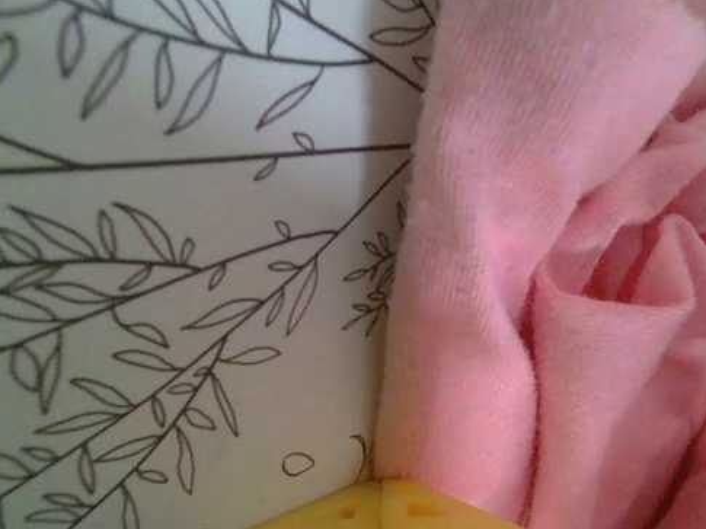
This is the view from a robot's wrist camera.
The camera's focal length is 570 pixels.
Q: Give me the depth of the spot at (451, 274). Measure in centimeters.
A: Approx. 6.6cm.
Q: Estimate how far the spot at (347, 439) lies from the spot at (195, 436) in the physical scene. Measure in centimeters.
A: Approx. 2.6cm.
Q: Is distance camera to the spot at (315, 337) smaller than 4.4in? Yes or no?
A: Yes.
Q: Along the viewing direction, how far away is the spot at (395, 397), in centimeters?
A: Approx. 7.8cm.
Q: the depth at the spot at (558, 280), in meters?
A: Approx. 0.077m.
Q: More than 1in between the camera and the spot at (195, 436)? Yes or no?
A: Yes.
